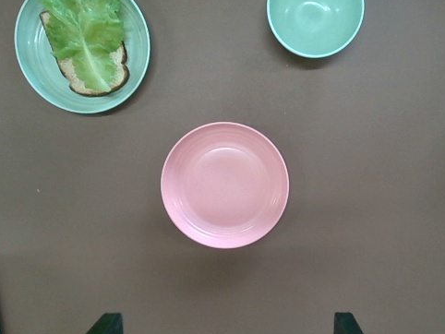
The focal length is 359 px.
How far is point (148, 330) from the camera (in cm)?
61.1
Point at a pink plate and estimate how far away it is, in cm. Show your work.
Pixel: (224, 185)
Opposite edges: (161, 185), (289, 185)
Span in pixels = 289 - 161 = 128 px
True span ≈ 19.8 cm
Depth = focal length · true span / span in pixels = 359 · 19.8 / 128 = 55.5 cm
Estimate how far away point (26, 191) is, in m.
0.578
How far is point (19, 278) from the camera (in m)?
0.599
